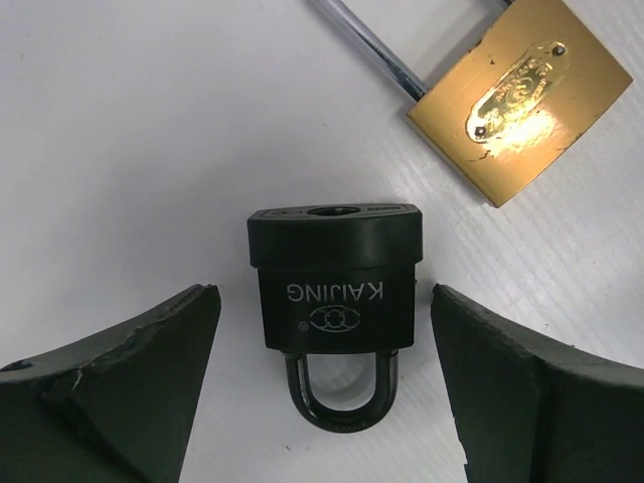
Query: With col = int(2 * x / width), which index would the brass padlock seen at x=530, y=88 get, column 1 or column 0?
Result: column 1
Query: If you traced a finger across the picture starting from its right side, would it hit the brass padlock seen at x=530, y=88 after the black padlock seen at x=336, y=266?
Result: no
